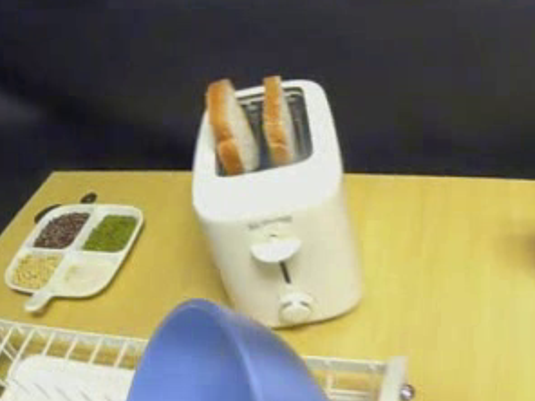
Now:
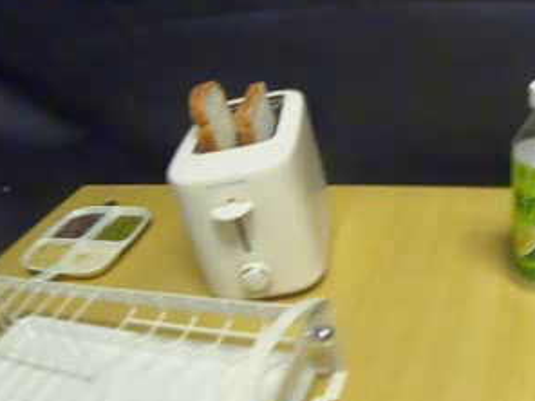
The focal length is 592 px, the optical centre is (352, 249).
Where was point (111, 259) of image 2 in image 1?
[110, 274]
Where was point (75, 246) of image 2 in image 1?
[63, 258]
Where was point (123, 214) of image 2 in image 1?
[111, 213]
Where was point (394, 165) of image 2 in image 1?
[406, 151]
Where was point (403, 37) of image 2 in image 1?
[423, 17]
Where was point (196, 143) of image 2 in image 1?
[217, 161]
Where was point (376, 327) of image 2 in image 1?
[432, 356]
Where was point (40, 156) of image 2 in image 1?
out of view
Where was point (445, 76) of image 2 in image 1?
[465, 60]
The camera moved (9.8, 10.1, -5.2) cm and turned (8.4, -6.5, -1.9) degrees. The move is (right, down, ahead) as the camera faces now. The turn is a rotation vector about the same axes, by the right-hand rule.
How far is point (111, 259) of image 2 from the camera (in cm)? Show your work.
In image 1: (110, 274)
Lens distortion: too large to triangulate
Estimated depth ~ 67.5 cm
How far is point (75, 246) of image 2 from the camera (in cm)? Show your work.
In image 1: (63, 258)
Lens distortion: too large to triangulate
Estimated depth ~ 71.8 cm
